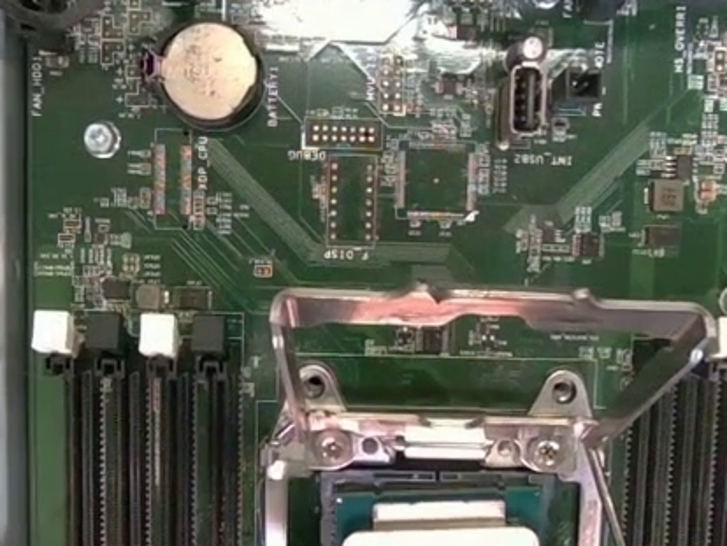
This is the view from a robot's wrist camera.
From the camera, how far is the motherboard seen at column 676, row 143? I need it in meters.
0.153 m
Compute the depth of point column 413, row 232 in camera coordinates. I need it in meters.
0.154 m
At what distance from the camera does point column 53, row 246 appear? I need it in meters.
0.155 m
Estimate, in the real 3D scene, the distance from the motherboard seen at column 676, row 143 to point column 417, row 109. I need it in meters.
0.059 m
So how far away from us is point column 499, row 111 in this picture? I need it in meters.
0.153 m
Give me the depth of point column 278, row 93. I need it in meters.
0.154 m
